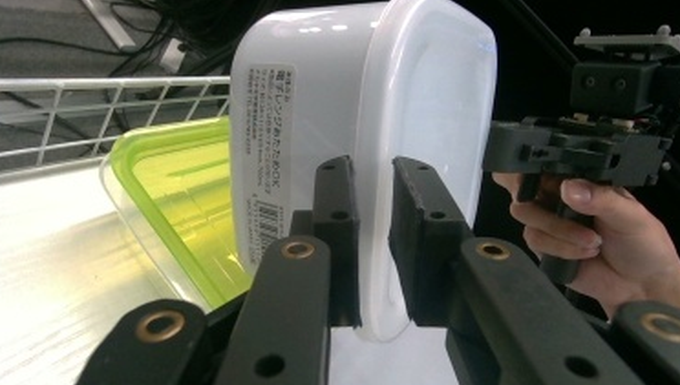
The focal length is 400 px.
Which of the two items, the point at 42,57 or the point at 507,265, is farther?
the point at 42,57

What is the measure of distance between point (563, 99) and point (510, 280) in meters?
1.205

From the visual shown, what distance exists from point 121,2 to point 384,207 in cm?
189.4

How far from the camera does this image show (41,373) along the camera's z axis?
0.146 meters

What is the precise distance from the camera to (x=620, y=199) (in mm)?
216

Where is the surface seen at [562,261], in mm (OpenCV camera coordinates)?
(141, 44, 248)

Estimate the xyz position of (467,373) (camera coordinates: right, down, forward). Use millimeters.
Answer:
(23, 32, 69)

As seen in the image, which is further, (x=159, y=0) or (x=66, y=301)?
(x=159, y=0)

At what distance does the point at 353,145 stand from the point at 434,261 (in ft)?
0.147

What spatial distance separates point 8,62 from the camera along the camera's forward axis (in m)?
1.140

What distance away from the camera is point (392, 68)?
0.101 meters

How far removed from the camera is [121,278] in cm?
18.2

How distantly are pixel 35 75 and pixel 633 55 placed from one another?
4.745 feet

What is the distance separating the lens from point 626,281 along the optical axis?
0.242 metres

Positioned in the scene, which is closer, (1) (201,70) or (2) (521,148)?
(2) (521,148)

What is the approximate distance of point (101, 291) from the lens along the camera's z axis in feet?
0.572

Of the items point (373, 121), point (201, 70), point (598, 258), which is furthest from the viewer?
point (201, 70)

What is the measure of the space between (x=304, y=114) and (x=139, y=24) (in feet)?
5.898

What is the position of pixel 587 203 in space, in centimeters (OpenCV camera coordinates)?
(13.3, 0.6, 20.9)

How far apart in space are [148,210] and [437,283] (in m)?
0.125

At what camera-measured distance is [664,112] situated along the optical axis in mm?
225

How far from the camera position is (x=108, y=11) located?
4.978 feet

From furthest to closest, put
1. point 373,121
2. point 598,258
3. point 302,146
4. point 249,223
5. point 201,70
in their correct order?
point 201,70 → point 598,258 → point 249,223 → point 302,146 → point 373,121
